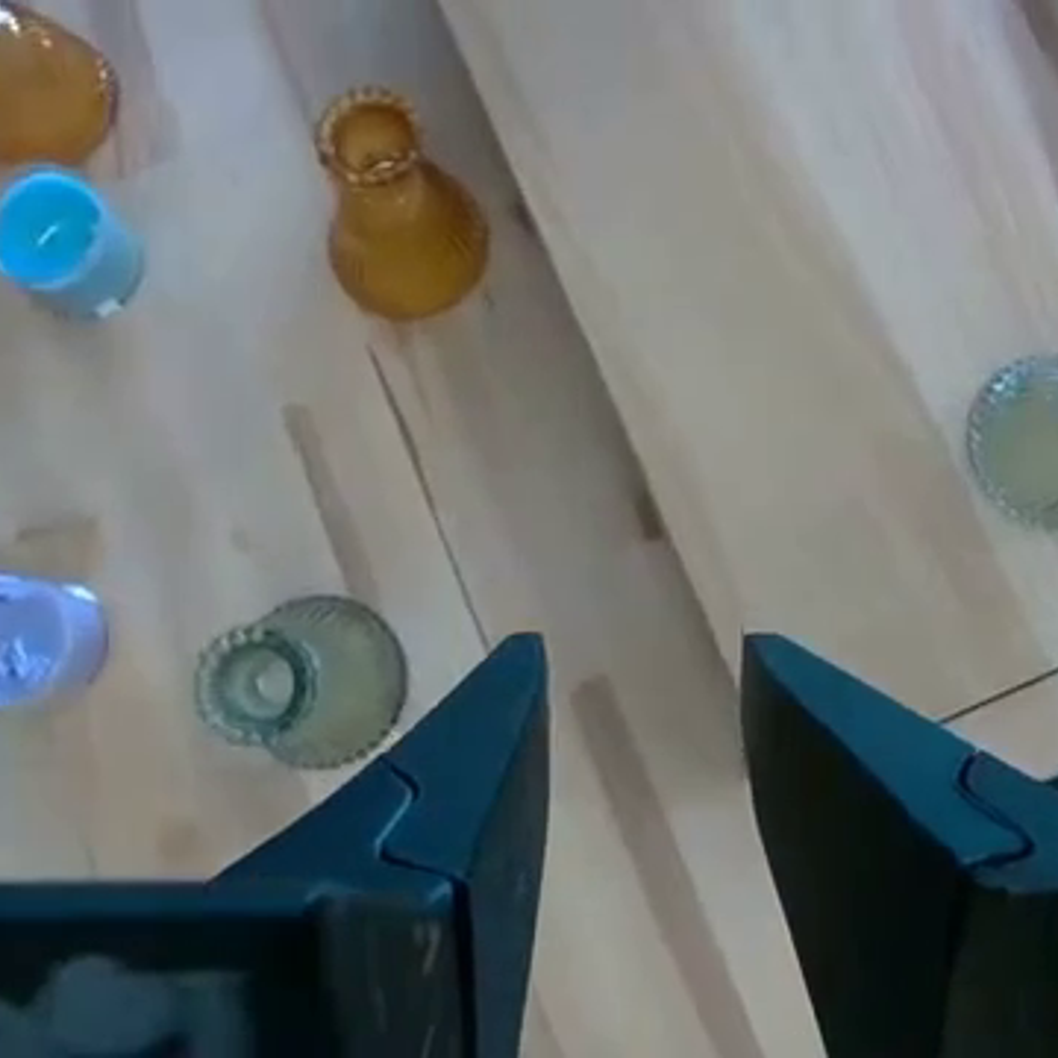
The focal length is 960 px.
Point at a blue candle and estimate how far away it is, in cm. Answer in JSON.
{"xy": [60, 248], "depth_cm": 38.8}
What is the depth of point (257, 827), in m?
0.389
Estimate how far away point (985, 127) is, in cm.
39.7
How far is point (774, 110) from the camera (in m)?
0.395
